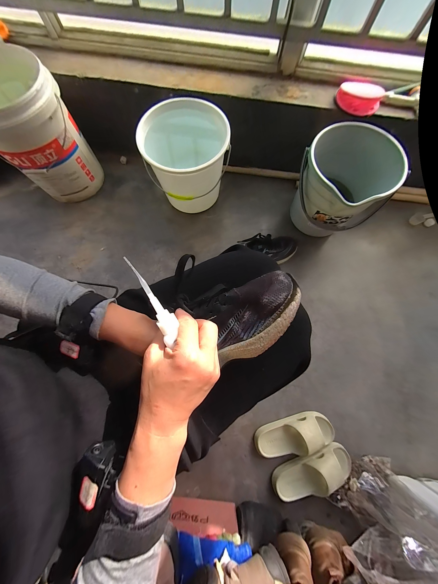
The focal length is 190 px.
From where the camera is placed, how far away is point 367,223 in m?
0.844

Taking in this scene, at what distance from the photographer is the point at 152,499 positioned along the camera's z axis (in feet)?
0.570

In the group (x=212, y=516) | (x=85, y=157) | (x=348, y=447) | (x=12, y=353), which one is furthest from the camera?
(x=85, y=157)

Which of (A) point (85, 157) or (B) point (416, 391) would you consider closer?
(B) point (416, 391)

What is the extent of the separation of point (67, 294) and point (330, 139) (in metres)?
0.878

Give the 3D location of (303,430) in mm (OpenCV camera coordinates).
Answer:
(262, 427, 588)

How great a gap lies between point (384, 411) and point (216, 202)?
1.015m

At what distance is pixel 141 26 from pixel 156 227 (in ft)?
1.928

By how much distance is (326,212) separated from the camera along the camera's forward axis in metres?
0.653

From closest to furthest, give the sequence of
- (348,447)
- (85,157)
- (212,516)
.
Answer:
1. (212,516)
2. (348,447)
3. (85,157)

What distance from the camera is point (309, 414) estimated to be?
0.640 metres

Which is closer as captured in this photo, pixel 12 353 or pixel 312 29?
pixel 12 353

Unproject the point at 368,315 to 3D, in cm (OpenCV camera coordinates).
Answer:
(57.4, 8.9, 73.2)

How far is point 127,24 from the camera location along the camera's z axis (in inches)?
22.90

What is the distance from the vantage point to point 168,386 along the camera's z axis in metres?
0.180

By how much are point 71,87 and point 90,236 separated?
502 mm

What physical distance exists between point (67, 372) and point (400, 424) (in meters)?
0.952

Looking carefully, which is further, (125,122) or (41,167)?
(125,122)

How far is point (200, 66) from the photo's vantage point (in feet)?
2.205

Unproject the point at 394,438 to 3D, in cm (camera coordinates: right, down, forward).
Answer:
(58.0, 48.5, 62.8)

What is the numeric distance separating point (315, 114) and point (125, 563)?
3.565ft

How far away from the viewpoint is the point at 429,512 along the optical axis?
452mm

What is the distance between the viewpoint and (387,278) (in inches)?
30.69
